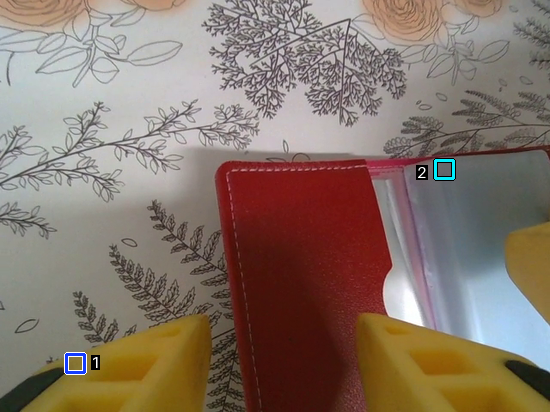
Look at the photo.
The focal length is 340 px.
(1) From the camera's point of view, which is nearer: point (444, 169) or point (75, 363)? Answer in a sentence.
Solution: Point (75, 363) is in front.
